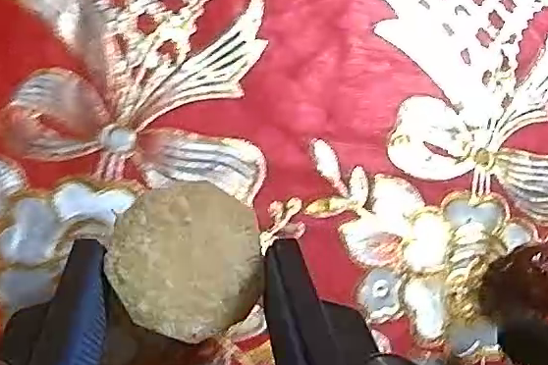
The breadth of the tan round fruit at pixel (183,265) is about 3.1 cm.
